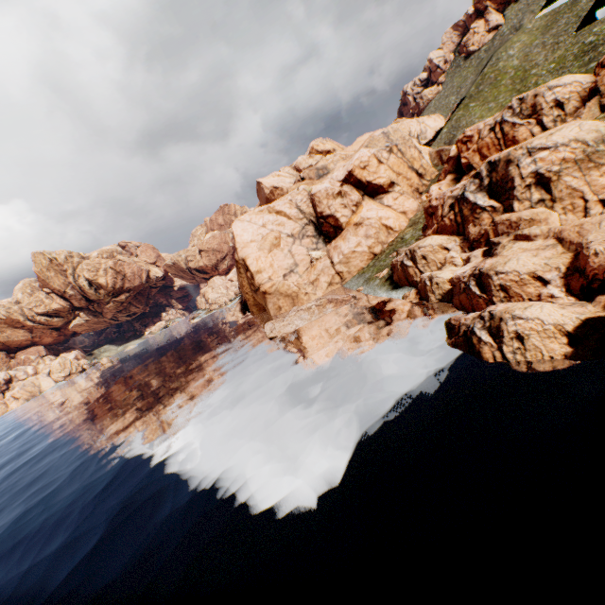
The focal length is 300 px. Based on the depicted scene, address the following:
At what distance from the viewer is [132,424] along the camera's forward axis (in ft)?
106

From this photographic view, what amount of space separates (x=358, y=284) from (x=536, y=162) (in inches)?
1015

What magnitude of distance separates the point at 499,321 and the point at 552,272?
5.11 m

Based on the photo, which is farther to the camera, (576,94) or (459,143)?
(459,143)

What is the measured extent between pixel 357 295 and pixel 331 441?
2764 cm

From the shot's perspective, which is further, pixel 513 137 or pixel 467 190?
pixel 513 137

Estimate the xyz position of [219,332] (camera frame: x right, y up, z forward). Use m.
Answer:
(-17.23, -6.20, 63.00)

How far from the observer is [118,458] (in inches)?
1013

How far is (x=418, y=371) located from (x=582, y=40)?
81307mm

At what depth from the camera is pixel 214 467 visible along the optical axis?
18.4 m

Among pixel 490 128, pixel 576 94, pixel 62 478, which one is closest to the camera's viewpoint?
pixel 62 478

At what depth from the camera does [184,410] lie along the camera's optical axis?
97.0ft

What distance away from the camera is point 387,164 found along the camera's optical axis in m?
58.8

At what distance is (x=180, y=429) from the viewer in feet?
84.8

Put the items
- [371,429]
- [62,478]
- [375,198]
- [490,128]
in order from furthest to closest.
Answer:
[375,198] > [490,128] > [62,478] > [371,429]

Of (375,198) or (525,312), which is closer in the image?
(525,312)

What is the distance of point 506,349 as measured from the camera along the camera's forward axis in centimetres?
1565

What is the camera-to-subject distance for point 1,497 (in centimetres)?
2944

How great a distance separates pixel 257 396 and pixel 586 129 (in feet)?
107

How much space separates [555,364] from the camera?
1404 cm

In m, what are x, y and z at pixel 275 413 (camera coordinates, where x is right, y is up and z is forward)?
(-1.89, -7.81, 21.27)

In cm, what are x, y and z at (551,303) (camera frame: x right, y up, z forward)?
(1410, -8, 1712)

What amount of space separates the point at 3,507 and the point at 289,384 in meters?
28.3
